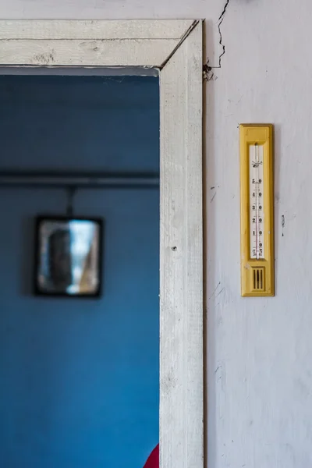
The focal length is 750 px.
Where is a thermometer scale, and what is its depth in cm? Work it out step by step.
Position in the image: (257, 210)
Opposite edges: (256, 125), (257, 296)
Apparent span = sqrt((257 - 256)**2 + (296 - 125)**2) = 171 px
Actual span ~ 21.6 cm
Depth = focal length * actual span / apparent span = 750 * 21.6 / 171 = 94.7 cm
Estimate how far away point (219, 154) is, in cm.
95.8
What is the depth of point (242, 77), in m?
0.962
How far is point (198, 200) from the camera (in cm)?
94.8
